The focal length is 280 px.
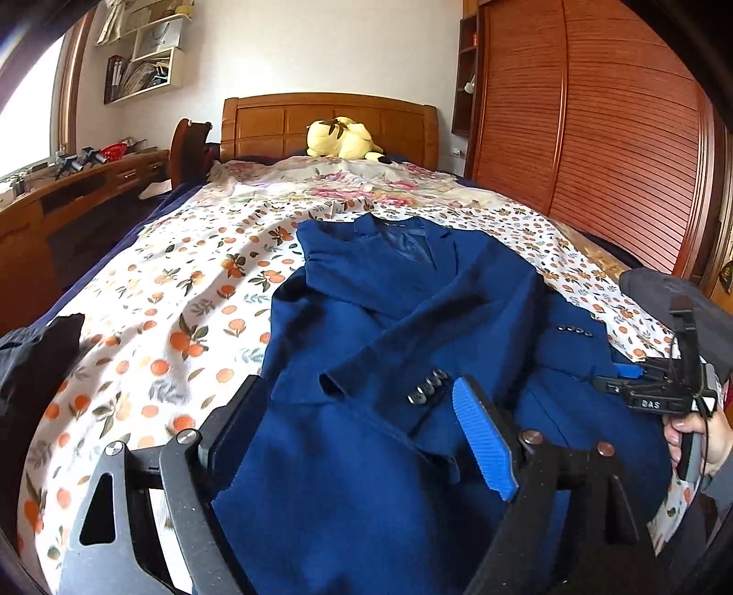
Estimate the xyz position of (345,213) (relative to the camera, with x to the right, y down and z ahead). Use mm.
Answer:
(-37, -239, 688)

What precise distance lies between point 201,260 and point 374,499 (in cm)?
44.8

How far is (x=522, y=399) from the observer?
0.701 feet

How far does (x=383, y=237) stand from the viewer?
0.544 meters

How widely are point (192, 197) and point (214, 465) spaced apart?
1.075 m

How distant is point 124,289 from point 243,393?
1.394 ft

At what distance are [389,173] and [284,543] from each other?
147.3 cm

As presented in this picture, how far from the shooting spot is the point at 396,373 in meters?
0.223

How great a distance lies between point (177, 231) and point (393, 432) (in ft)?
2.150

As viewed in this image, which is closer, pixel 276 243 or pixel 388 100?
pixel 276 243

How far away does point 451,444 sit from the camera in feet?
0.528

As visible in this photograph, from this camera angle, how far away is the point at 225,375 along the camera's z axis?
237 millimetres

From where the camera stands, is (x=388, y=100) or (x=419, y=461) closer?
(x=419, y=461)

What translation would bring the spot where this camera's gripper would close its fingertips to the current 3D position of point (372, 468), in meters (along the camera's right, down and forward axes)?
(0.008, 0.061, 0.018)

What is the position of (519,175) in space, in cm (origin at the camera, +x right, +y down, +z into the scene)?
(79.5, -65.7, 112.9)

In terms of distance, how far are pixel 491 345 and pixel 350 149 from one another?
1.478 metres

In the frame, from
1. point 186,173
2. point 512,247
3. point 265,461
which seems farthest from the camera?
point 186,173

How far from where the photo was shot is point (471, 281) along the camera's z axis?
1.282 feet

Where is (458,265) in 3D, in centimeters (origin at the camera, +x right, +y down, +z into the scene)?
(18.0, -7.7, 48.6)

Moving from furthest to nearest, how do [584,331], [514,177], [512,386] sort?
[514,177]
[584,331]
[512,386]

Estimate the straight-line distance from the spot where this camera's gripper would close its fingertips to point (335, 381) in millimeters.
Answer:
69

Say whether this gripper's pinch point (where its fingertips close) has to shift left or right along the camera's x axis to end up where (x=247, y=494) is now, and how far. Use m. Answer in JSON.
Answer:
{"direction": "left", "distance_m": 0.063}

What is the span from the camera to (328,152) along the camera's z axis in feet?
4.624

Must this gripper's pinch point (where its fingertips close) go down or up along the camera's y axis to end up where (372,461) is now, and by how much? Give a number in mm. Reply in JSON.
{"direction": "down", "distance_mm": 59}

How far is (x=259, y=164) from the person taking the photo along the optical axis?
51.57 inches

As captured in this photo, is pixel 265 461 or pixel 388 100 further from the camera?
pixel 388 100

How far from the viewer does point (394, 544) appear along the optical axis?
0.101 m
